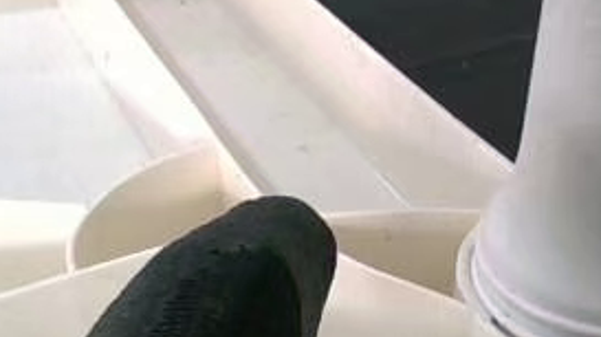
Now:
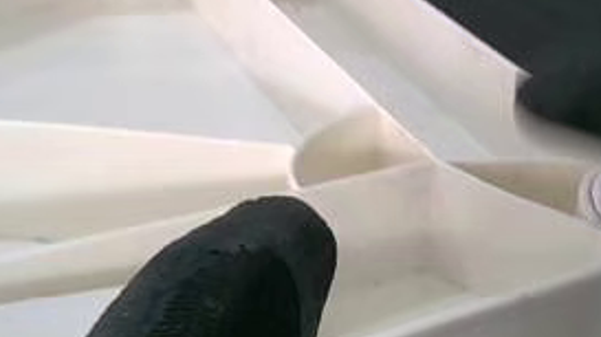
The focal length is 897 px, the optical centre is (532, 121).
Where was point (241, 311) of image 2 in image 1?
on the gripper
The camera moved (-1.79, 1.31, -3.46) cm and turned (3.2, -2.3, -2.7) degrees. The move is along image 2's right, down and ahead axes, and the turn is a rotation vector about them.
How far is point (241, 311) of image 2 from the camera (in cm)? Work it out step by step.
Match in image 1: it moves with the camera, so can't triangulate
Depth by eye: about 7.6 cm
